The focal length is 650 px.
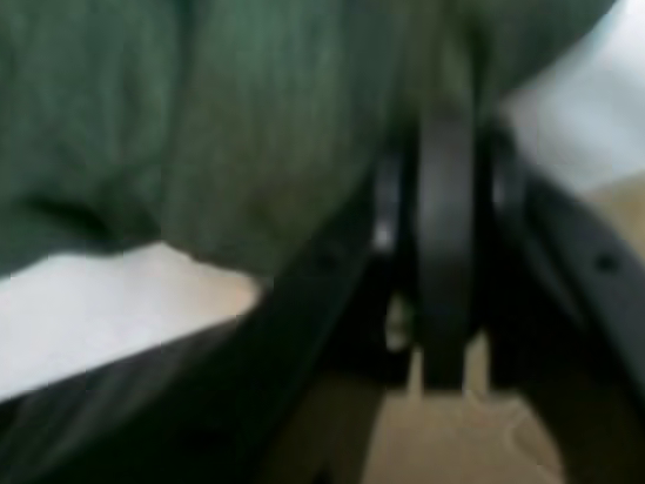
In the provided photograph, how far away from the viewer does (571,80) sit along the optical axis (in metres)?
0.169

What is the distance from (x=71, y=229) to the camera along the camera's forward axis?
198 millimetres

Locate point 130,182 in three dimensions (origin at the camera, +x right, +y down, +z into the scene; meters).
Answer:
(-0.048, -0.016, 0.184)

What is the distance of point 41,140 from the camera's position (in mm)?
183

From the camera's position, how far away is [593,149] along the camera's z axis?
6.96 inches

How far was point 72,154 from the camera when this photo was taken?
0.182m

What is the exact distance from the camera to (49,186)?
0.624ft

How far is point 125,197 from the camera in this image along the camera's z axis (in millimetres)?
188

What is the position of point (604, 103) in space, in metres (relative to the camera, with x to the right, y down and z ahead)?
(0.080, -0.039, 0.170)

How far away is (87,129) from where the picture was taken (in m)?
0.178

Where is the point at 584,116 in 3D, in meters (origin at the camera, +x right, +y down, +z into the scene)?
(0.075, -0.036, 0.173)

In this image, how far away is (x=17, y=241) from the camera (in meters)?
0.202

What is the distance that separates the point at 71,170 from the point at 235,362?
13.0 cm
